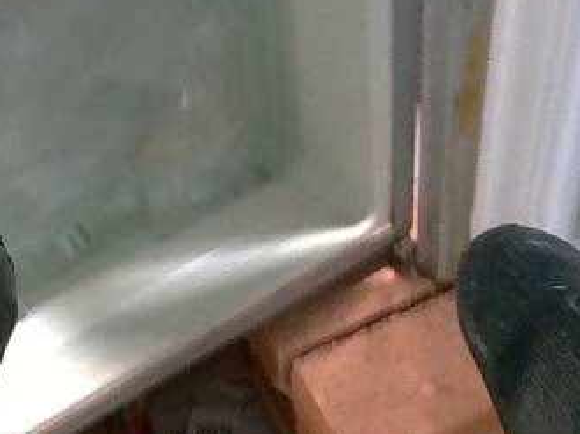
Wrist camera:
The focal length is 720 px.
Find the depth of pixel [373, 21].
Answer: roughly 421 mm
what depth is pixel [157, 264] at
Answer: roughly 512 mm
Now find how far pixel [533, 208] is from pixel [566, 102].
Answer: roughly 71 mm
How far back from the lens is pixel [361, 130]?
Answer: roughly 489 mm
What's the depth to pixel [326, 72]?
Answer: roughly 484 mm
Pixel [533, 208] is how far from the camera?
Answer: roughly 371 mm
